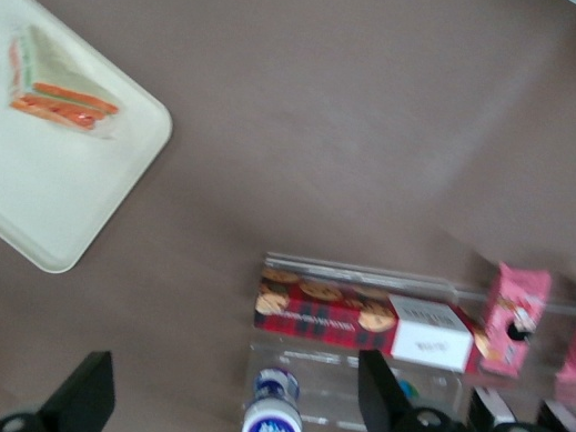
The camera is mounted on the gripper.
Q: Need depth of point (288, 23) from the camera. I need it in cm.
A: The camera is 50.4 centimetres from point (288, 23).
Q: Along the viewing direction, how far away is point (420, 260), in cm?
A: Approximately 54.0 centimetres.
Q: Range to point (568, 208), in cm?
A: Depth: 52.9 centimetres.
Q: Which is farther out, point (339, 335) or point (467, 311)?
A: The more distant is point (467, 311).
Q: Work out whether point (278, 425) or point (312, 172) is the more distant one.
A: That would be point (312, 172).
